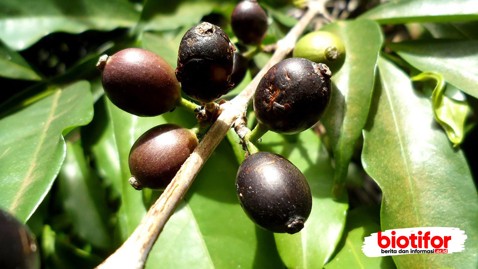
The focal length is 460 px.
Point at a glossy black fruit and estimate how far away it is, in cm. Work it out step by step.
Position in the image: (139, 82)
Edges: (98, 61), (178, 101)
Apparent size = √((178 − 98)² + (101 − 61)²) = 89 px
Physical size ≈ 1.6 cm
Distance from the camera = focal length × physical size ÷ apparent size = 460 × 1.6 ÷ 89 = 8.3 cm
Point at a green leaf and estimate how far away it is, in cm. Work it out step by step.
Position in the image: (351, 91)
Edges: (335, 195), (362, 19)
Apparent size = √((362 − 335)² + (195 − 19)²) = 178 px
Physical size ≈ 4.0 cm
Distance from the camera = focal length × physical size ÷ apparent size = 460 × 4.0 ÷ 178 = 10.3 cm
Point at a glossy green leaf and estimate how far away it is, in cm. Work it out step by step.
Position in the image: (201, 213)
Edges: (108, 101), (248, 267)
Apparent size = √((248 − 108)² + (267 − 101)²) = 217 px
Physical size ≈ 4.7 cm
Distance from the camera = focal length × physical size ÷ apparent size = 460 × 4.7 ÷ 217 = 10.0 cm
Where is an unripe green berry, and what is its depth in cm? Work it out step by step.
Position in the image: (322, 49)
Edges: (297, 41), (344, 56)
Apparent size = √((344 − 297)² + (56 − 41)²) = 49 px
Physical size ≈ 1.1 cm
Distance from the camera = focal length × physical size ÷ apparent size = 460 × 1.1 ÷ 49 = 10.3 cm
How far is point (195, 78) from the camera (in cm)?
7.9
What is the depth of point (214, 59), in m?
0.078
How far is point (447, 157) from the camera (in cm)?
10.1
